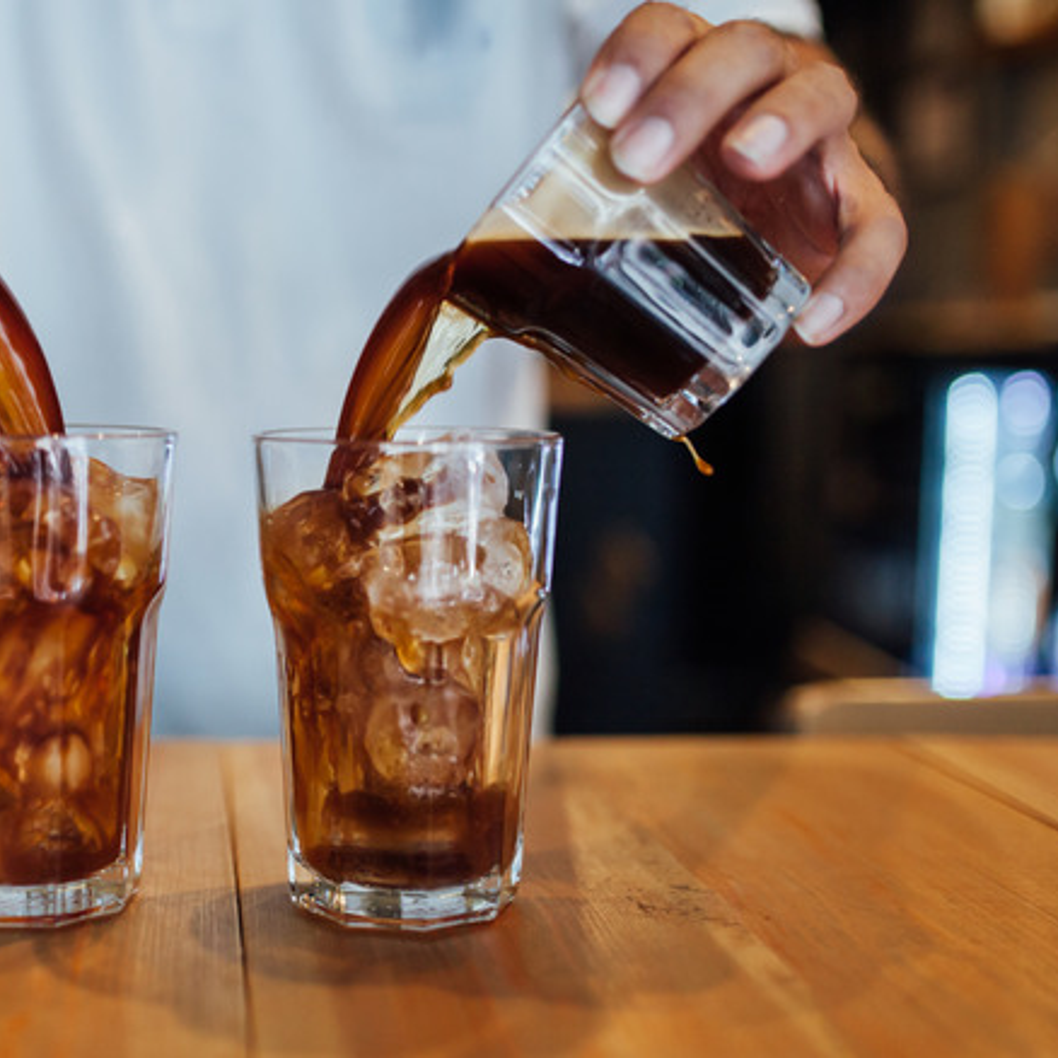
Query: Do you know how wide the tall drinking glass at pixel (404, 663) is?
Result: approx. 7 centimetres
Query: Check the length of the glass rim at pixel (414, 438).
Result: approx. 9 centimetres
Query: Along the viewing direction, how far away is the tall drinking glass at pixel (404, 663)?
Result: approx. 63 centimetres
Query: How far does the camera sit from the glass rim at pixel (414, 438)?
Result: approx. 66 centimetres
